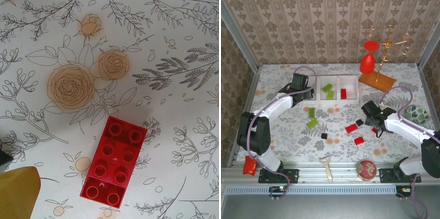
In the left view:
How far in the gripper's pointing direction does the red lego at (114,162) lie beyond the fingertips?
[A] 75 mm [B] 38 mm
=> [B]
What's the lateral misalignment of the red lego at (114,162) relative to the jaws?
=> Left: 12 mm
